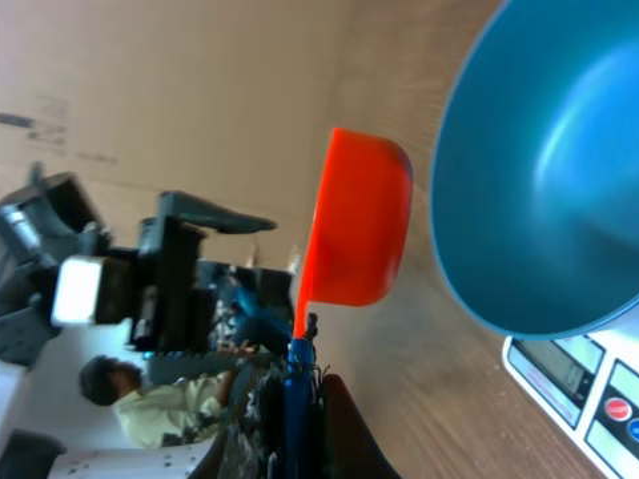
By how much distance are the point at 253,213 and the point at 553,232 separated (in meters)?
0.80

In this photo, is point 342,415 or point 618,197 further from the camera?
point 618,197

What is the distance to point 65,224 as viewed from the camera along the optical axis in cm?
32.6

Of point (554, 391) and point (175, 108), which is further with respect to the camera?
point (175, 108)

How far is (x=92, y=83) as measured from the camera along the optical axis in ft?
2.67

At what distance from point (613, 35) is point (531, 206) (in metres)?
0.10

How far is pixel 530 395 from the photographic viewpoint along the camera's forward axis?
302mm

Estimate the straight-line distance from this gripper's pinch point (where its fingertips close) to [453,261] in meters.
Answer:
0.17

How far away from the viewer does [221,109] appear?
0.89m

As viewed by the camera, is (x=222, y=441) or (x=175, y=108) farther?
(x=175, y=108)

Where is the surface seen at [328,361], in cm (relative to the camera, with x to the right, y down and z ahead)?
(1.4, 20.1, 71.5)

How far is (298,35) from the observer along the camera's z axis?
2.827 ft

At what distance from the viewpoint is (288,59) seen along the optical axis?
876mm

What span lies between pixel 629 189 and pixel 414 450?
1.070 ft

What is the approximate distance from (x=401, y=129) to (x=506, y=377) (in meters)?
0.36

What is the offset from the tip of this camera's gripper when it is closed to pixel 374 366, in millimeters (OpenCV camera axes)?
(72, 126, 452)

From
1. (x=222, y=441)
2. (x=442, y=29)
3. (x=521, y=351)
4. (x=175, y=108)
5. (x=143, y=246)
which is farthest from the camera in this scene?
(x=175, y=108)

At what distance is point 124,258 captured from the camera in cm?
30.4

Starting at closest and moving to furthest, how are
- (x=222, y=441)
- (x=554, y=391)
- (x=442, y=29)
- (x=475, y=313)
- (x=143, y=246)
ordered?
(x=222, y=441) → (x=475, y=313) → (x=554, y=391) → (x=143, y=246) → (x=442, y=29)

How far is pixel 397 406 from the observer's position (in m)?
0.48

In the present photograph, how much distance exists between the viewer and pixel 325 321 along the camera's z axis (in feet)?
2.50

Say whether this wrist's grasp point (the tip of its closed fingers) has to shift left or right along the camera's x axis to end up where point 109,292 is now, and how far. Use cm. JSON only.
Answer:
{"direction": "left", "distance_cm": 13.2}

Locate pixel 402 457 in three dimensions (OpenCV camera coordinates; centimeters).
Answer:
(8.6, 22.7, 45.2)

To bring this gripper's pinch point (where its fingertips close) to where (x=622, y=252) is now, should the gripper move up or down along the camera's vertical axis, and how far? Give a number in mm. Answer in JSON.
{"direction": "up", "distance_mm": 28}

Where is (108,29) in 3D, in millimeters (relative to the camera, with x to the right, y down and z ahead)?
(-390, -388, 782)

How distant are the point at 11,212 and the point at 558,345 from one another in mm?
389

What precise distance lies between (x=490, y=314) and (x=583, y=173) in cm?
10.1
